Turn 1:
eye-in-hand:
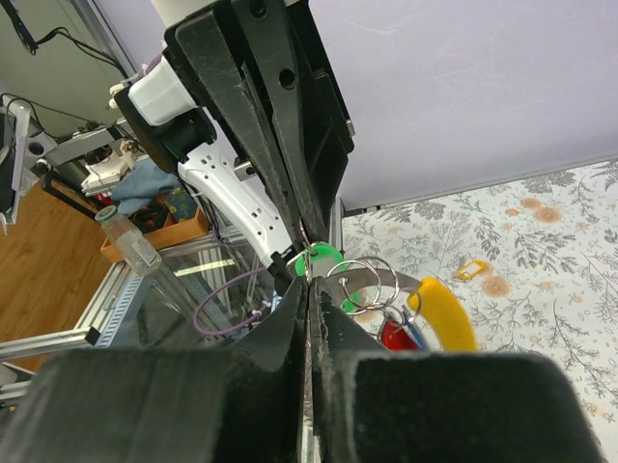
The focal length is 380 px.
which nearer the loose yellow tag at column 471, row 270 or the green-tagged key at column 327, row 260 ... the green-tagged key
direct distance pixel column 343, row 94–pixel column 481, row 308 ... 17 inches
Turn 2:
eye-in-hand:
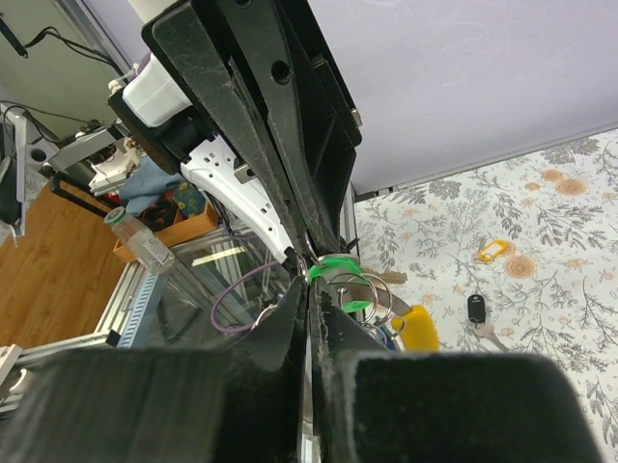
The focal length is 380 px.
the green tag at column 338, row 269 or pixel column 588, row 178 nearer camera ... the green tag at column 338, row 269
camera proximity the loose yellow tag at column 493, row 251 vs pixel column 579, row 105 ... the loose yellow tag at column 493, row 251
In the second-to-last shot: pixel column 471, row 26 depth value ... 24 inches
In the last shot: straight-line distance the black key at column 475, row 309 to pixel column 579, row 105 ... 19 inches
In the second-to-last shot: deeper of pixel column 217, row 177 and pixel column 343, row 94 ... pixel column 343, row 94
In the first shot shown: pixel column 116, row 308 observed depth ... 32 inches
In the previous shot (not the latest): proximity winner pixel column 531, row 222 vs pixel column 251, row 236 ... pixel column 251, row 236
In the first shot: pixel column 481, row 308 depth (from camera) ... 22 inches
